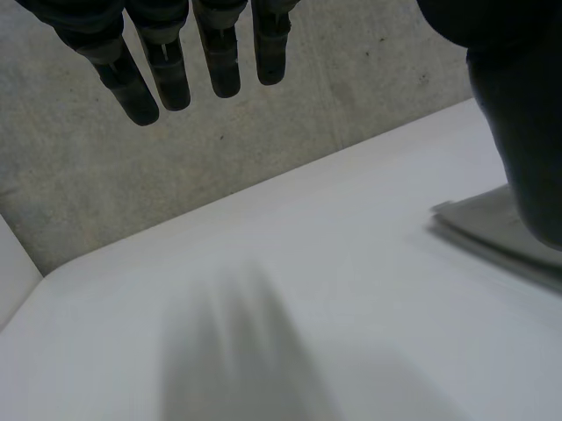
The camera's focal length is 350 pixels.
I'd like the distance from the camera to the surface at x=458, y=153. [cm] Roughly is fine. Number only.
44
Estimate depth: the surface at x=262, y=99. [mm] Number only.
601
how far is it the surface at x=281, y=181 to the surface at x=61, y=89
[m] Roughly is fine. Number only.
0.36
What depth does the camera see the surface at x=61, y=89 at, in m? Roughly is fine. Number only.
0.51
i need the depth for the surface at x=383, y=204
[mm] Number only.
372
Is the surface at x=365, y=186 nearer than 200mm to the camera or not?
No
